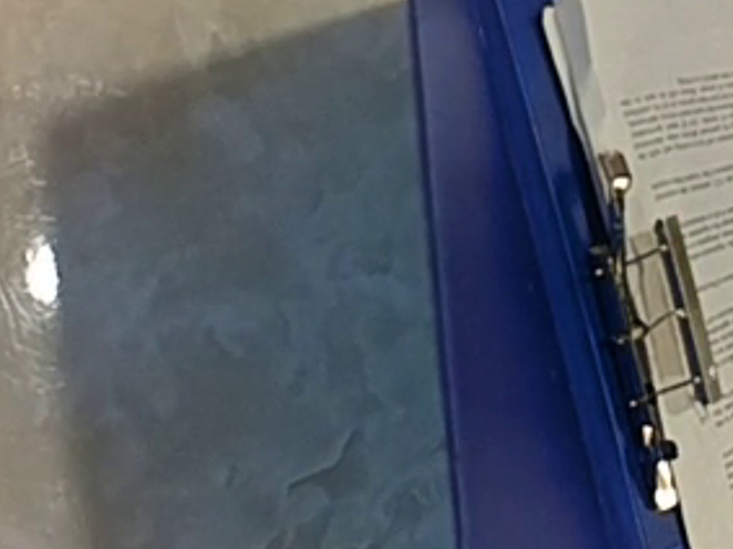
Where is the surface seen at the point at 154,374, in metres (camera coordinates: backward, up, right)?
(-0.244, -0.028, -0.060)

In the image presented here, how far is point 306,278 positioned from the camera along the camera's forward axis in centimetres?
26.7

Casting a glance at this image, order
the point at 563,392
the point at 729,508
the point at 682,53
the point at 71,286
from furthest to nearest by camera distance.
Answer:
the point at 682,53 > the point at 729,508 > the point at 563,392 > the point at 71,286

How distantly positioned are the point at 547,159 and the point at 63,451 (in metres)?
0.188

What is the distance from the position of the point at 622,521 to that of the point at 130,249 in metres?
0.190

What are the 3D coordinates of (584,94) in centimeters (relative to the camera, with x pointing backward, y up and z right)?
(-31.6, 6.7, 8.0)

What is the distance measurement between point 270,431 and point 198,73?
4.31 inches

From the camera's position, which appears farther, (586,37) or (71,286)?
(586,37)

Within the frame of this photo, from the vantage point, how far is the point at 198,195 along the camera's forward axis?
25.7cm

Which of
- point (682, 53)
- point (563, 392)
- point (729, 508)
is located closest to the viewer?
point (563, 392)

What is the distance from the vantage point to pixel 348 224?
275 mm

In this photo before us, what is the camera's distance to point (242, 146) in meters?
0.265

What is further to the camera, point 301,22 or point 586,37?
point 586,37

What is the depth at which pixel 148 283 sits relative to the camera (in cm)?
24.7

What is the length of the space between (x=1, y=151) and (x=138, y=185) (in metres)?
0.042

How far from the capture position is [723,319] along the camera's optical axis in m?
0.328

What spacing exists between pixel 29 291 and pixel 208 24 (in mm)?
99

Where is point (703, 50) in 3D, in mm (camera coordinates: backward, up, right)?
(-347, 96, 142)

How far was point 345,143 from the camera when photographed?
0.916 feet

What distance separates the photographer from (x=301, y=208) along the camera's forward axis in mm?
270

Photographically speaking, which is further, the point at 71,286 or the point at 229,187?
the point at 229,187

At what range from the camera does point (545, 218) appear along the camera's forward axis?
30.0 cm

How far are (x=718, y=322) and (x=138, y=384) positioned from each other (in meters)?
0.219
